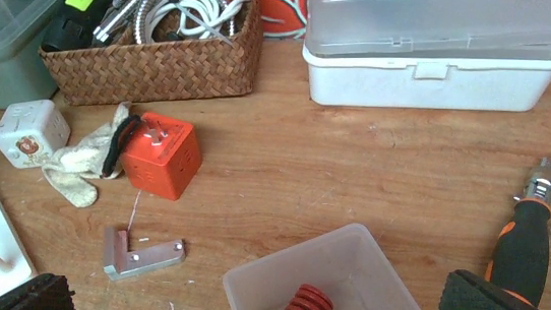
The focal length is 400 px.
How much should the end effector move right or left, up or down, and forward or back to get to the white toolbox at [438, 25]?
Right by 17.6 centimetres, then up by 1.3 centimetres, then forward by 33.4 centimetres.
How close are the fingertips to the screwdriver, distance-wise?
28.8 centimetres.
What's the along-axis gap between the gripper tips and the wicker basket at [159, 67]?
39.5 centimetres.
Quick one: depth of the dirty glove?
39.8 centimetres.
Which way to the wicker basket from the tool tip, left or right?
Left.
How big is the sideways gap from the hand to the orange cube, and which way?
Left by 9.2 centimetres.
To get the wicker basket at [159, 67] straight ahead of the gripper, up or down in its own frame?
Down.
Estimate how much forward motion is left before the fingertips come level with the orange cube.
25.9 centimetres.
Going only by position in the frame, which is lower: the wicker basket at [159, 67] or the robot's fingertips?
The robot's fingertips.
